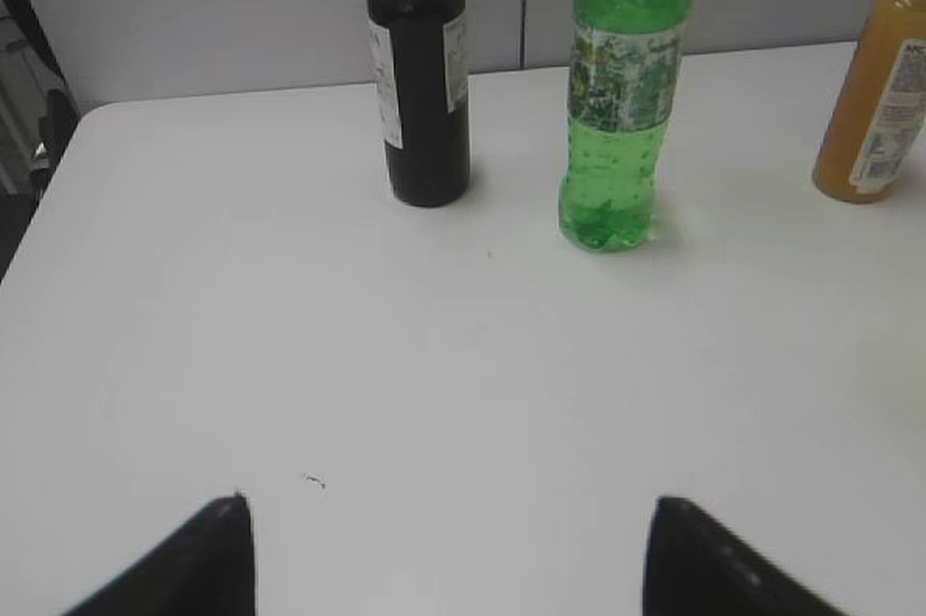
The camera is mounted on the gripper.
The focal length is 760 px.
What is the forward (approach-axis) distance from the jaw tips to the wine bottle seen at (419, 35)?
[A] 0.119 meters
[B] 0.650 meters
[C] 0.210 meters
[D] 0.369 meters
D
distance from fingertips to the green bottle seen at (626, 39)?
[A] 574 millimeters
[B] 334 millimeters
B
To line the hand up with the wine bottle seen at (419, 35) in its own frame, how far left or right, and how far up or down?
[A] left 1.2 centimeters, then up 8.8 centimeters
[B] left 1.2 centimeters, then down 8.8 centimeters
A
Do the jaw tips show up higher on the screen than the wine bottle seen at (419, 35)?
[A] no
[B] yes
A
